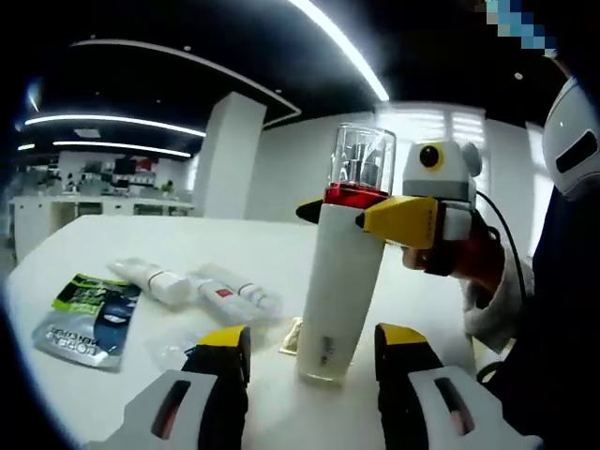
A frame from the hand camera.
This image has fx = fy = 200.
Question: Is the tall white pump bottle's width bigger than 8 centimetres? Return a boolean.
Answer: false

